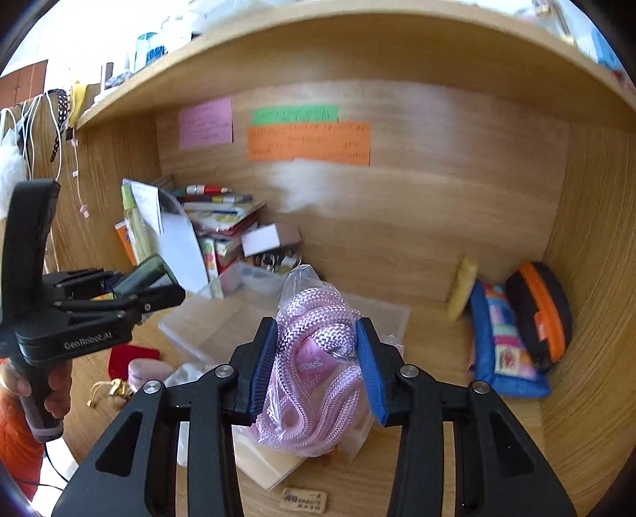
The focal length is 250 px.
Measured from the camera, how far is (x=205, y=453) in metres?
0.041

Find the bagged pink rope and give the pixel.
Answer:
(318, 374)

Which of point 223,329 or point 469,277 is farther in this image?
point 223,329

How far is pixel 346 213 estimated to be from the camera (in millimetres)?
383

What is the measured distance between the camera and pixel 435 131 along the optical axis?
27.1 centimetres

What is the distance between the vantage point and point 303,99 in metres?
0.308

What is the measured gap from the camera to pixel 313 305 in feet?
0.407

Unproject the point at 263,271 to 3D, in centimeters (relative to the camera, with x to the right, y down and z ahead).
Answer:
(-7.3, 1.0, 35.0)

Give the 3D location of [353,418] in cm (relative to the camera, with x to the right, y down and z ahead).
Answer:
(2.3, 8.7, 11.7)

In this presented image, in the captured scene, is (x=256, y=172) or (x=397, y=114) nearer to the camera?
(x=397, y=114)

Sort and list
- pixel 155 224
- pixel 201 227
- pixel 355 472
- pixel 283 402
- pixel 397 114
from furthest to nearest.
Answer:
pixel 201 227 > pixel 155 224 > pixel 397 114 > pixel 355 472 > pixel 283 402

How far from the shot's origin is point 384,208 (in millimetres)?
357

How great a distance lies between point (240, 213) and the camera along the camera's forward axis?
0.371 metres

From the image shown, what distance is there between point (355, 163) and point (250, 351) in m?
0.321

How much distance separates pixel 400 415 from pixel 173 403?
73mm

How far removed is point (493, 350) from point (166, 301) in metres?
0.335

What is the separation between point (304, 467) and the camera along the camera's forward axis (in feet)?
0.587

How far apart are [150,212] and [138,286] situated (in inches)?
7.79
